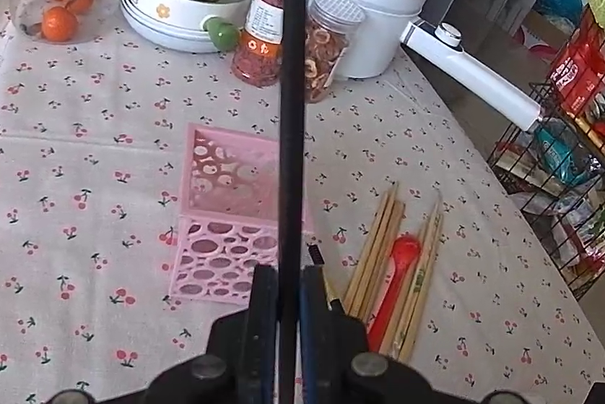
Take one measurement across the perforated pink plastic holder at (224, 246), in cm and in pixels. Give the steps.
Actual size ≈ 11.8 cm
Opposite edges: (220, 301), (238, 131)
Apparent size = √((238 − 220)² + (301 − 131)²) = 171 px
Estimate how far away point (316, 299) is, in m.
0.100
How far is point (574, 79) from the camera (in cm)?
54.1
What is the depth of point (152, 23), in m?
0.456
